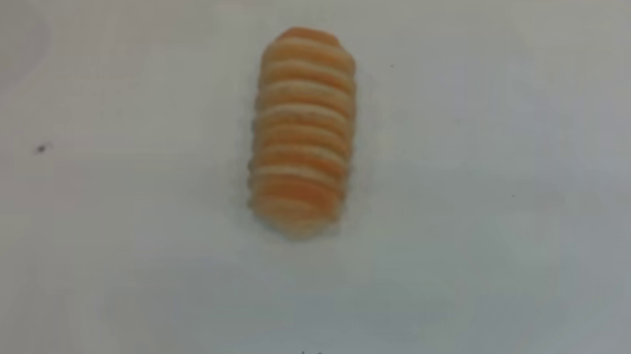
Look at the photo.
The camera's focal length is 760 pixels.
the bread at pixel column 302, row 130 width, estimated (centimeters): 6
